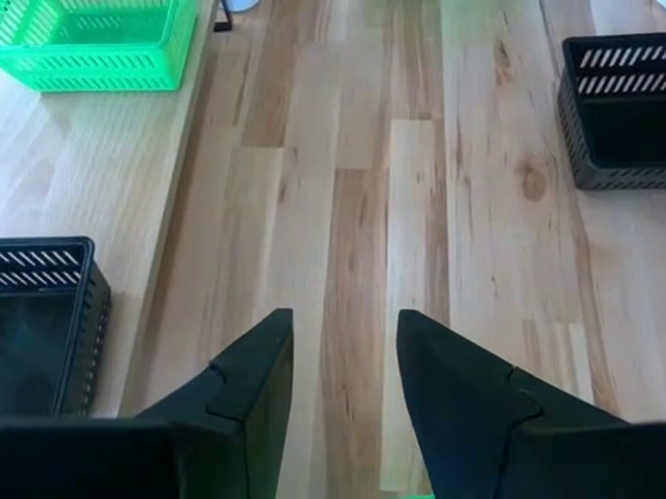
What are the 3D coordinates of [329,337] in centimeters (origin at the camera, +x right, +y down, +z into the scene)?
(-0.3, 6.1, 31.3)

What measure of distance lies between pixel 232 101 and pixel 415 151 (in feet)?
0.55

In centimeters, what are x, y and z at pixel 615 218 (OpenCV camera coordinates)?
(20.6, -2.3, 33.5)

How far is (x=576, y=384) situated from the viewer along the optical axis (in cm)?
29.3

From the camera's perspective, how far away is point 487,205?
0.34m

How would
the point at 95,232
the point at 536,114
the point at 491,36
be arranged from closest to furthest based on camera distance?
the point at 95,232, the point at 536,114, the point at 491,36

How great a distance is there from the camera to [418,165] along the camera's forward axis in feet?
1.19

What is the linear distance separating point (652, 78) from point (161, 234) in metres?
0.39

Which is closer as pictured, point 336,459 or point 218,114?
point 336,459

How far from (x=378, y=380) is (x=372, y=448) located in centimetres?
4.2

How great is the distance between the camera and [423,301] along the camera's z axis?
0.32 metres

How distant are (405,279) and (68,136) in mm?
281

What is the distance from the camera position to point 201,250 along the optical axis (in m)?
0.34

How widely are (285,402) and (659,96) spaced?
0.42 m

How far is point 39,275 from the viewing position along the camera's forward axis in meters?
0.28

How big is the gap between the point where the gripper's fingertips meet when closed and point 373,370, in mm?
204

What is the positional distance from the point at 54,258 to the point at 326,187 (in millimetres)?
197

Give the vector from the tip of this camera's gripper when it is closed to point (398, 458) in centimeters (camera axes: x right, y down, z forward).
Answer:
(3.6, 11.1, 17.2)

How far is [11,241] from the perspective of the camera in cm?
26.0

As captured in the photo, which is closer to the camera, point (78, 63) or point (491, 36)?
point (78, 63)

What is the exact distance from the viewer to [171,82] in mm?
341

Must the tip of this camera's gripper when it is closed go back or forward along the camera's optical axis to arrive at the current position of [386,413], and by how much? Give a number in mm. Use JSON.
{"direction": "forward", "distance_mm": 182}

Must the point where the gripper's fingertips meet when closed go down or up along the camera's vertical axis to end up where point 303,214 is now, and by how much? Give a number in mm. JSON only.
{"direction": "up", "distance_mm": 48}

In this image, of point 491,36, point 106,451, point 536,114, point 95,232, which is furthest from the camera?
point 491,36

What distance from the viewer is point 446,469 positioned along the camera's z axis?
3.11 inches

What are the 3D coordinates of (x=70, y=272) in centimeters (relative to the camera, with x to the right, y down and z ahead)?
(-16.8, 1.5, 27.7)

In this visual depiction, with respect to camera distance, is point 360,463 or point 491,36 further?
point 491,36
